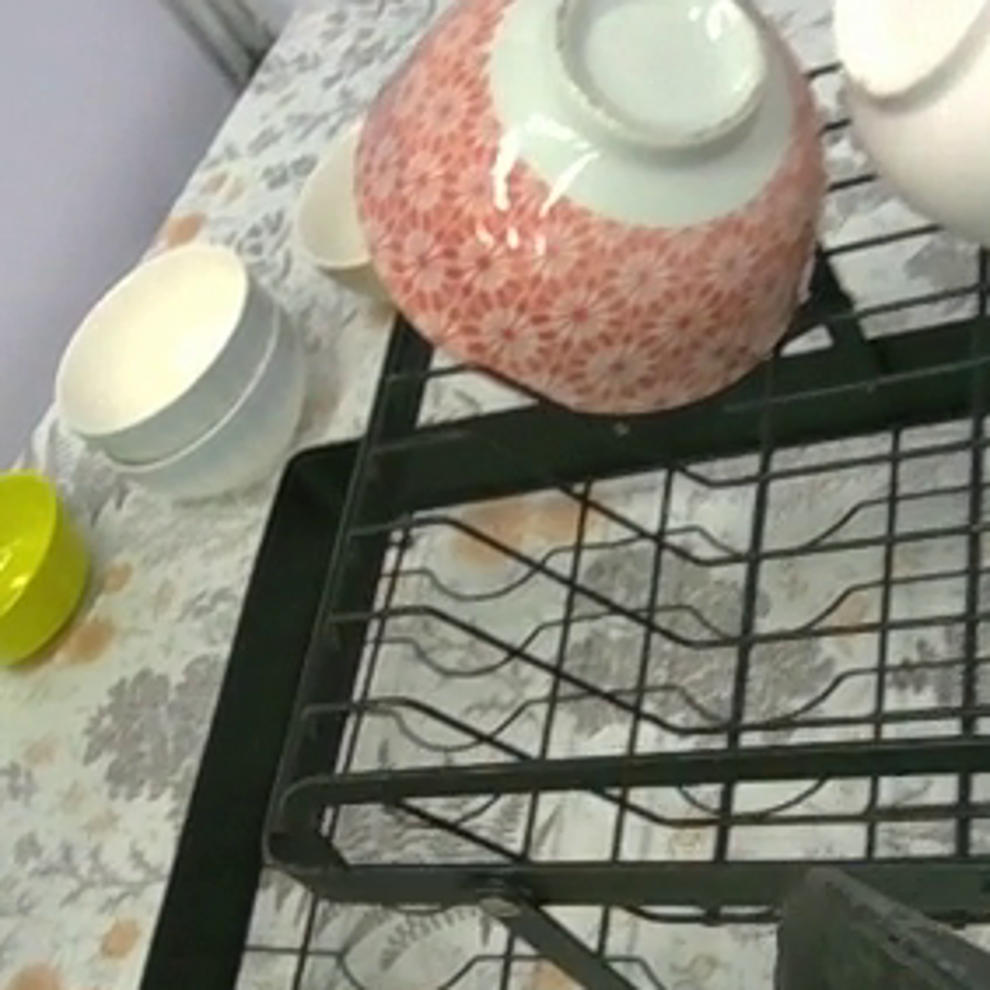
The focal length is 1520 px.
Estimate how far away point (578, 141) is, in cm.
32.2
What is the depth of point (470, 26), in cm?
33.8
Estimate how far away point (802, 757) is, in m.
0.293
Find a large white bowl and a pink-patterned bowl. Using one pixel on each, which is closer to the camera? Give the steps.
Large white bowl: at (229, 463), depth ≈ 75.3 cm
Pink-patterned bowl: at (589, 152), depth ≈ 32.2 cm
Compare the depths: 32.2 < 75.3
Closer: pink-patterned bowl
